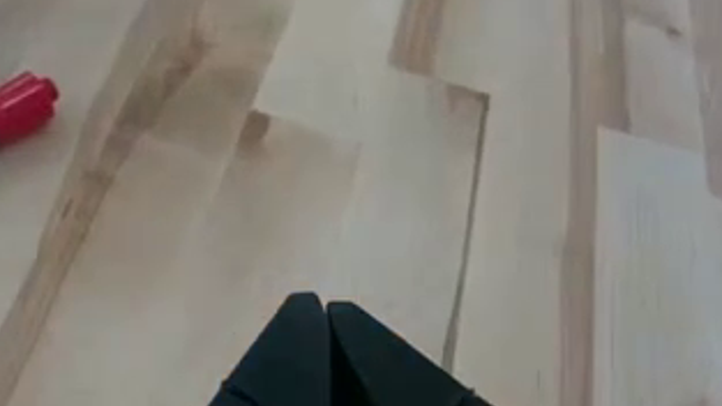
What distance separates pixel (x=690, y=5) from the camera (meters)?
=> ~0.370 m
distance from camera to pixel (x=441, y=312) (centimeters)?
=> ~24.2 cm
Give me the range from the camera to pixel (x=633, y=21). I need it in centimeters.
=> ~35.3 cm
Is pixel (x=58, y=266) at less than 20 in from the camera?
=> yes
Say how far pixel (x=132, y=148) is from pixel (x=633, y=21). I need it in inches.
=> ~9.2 in
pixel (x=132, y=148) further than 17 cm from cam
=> yes
